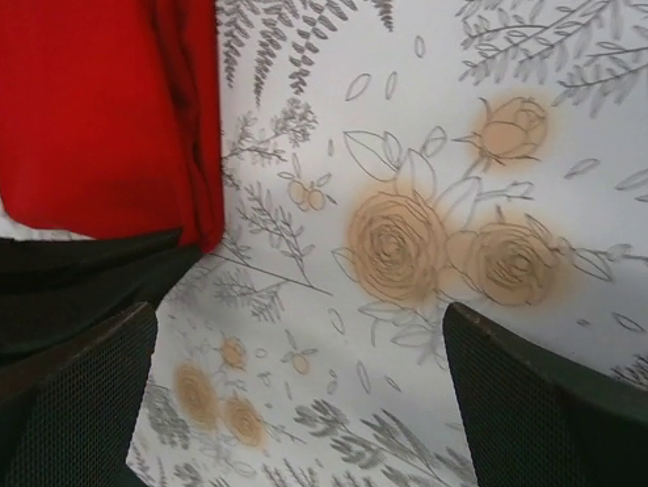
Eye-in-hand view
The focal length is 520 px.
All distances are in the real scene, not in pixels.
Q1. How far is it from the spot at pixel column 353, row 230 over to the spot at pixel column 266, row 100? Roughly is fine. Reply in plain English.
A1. The estimated distance from the spot at pixel column 266, row 100 to the spot at pixel column 353, row 230 is 64 mm.

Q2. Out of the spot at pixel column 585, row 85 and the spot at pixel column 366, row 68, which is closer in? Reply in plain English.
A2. Looking at the spot at pixel column 585, row 85 and the spot at pixel column 366, row 68, what sits nearer the lens is the spot at pixel column 585, row 85.

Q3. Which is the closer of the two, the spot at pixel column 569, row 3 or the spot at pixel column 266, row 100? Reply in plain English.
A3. Comparing the spot at pixel column 569, row 3 and the spot at pixel column 266, row 100, the smaller distance from the camera belongs to the spot at pixel column 569, row 3.

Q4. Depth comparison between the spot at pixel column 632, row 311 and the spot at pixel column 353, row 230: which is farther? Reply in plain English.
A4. Of the spot at pixel column 632, row 311 and the spot at pixel column 353, row 230, the one with the larger depth is the spot at pixel column 353, row 230.

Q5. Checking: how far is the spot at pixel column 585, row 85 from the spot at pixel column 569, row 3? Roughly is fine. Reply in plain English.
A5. The spot at pixel column 585, row 85 and the spot at pixel column 569, row 3 sit about 21 mm from each other.

